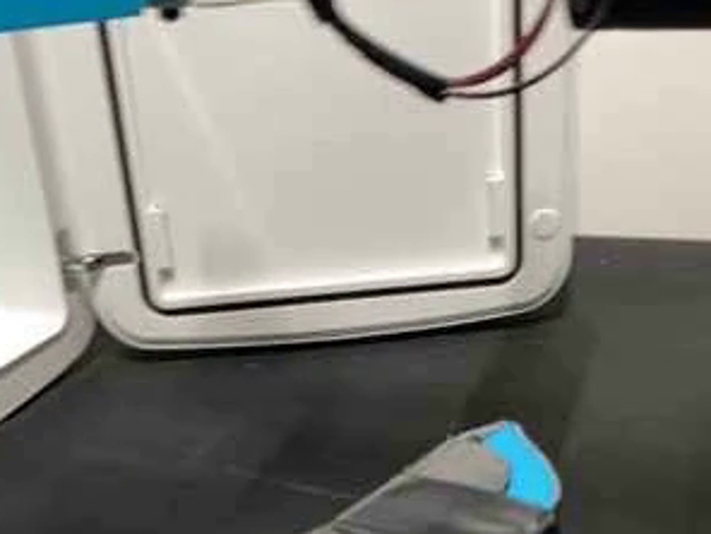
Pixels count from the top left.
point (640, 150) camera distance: 72 centimetres
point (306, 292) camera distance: 60 centimetres
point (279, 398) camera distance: 54 centimetres
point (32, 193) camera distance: 57 centimetres
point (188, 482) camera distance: 47 centimetres
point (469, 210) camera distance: 60 centimetres
